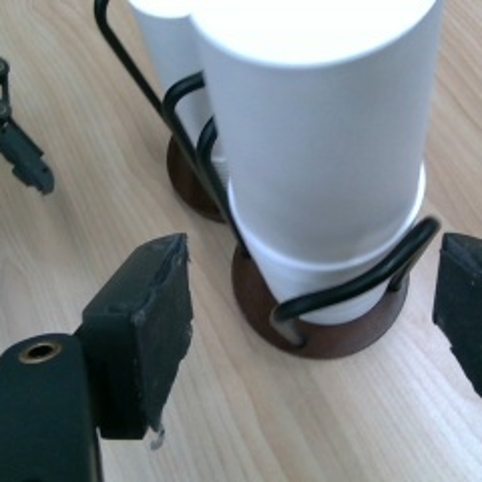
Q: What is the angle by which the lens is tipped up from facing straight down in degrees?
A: 24°
